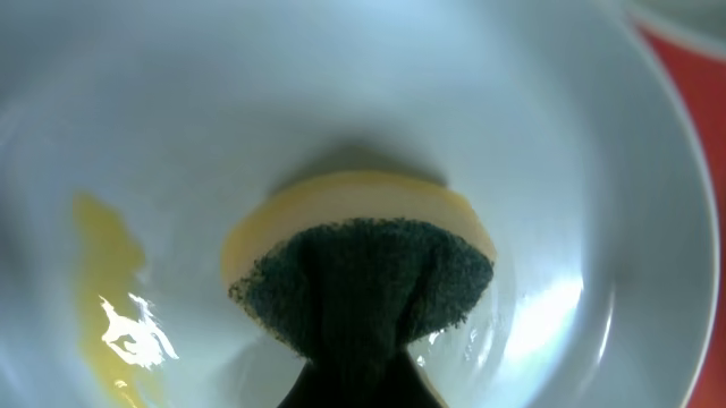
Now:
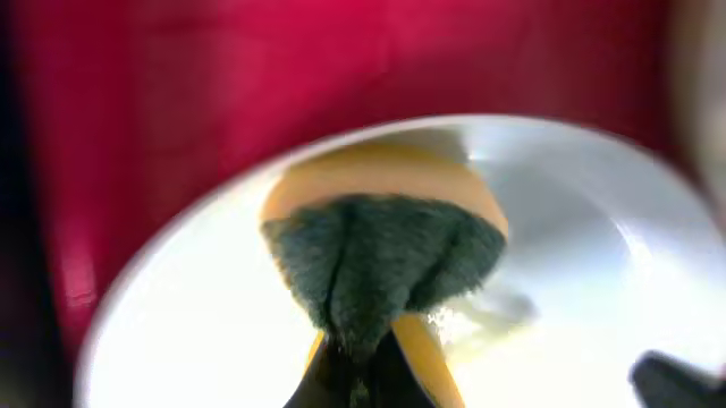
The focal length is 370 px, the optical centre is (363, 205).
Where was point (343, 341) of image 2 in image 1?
on the gripper
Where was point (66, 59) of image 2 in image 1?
out of view
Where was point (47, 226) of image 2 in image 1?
out of view
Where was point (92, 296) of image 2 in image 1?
out of view
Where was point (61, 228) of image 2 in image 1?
out of view
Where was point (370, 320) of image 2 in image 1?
on the gripper
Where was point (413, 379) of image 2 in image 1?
on the gripper
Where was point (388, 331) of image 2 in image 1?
on the gripper
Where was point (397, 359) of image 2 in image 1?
on the gripper
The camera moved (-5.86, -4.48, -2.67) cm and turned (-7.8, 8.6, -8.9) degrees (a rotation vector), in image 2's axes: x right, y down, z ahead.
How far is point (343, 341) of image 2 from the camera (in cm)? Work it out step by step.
Same point in image 1: it moves with the camera, so can't triangulate
Depth by eye ~ 7.5 cm
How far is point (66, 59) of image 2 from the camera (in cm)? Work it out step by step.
Same point in image 1: out of view, so can't triangulate
Depth by eye ~ 8.1 cm
